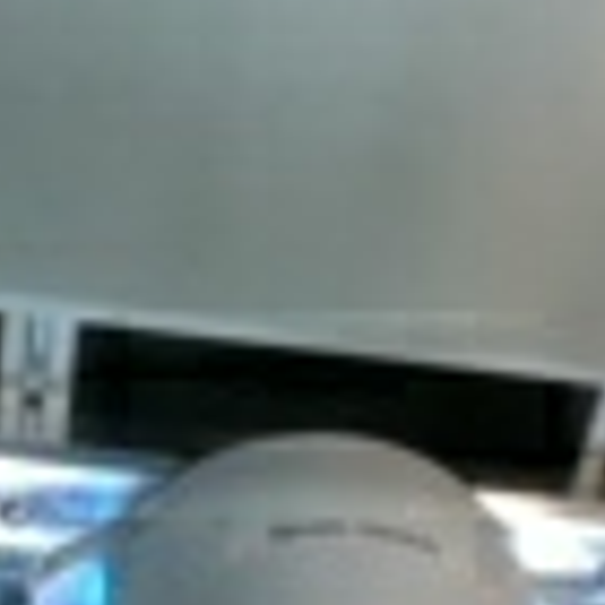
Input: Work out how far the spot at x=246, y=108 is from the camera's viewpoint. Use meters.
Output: Around 0.266 metres.
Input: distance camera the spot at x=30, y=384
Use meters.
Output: 0.428 metres, roughly.
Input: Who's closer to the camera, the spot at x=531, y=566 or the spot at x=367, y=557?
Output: That's the spot at x=367, y=557.
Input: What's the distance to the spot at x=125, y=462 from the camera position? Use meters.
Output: 0.423 metres or so.
